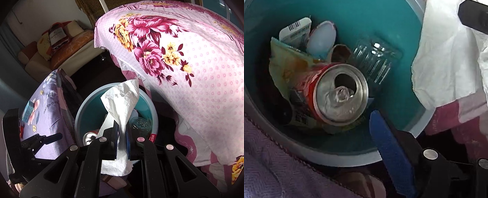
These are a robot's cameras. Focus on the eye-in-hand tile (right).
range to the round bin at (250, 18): 0.183 m
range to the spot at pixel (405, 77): 0.284 m
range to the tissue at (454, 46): 0.139 m
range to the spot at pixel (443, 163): 0.082 m
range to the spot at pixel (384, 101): 0.303 m
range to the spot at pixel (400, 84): 0.291 m
